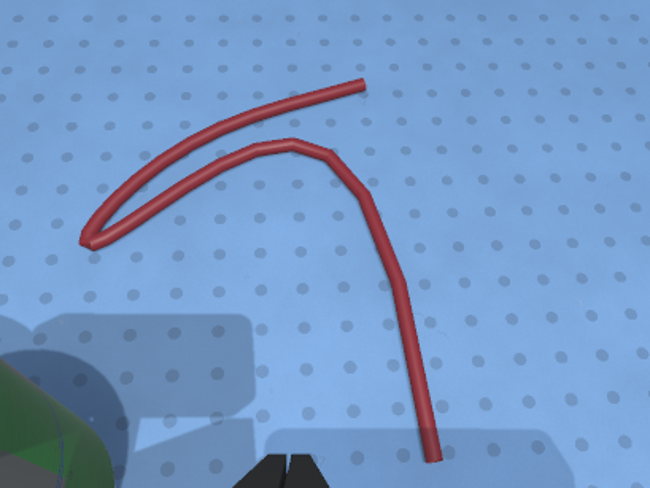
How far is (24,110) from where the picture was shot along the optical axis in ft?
1.008

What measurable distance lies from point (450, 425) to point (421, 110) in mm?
154

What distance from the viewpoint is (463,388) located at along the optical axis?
0.254 meters

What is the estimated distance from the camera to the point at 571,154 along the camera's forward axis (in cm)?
31.0

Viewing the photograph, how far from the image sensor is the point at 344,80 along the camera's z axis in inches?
12.80

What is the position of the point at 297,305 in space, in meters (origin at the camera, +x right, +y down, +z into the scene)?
(-0.011, 0.026, 0.267)

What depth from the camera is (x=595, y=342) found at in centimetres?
26.6

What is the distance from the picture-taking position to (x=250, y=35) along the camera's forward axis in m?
0.336

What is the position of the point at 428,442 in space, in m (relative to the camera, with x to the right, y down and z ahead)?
(0.038, 0.074, 0.238)

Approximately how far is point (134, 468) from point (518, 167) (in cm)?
21.3

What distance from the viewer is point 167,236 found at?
0.917 ft

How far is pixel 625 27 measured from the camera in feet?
1.156

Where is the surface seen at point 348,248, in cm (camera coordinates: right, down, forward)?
(1.0, 0.2, 28.1)

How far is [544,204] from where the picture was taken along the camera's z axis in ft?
0.972
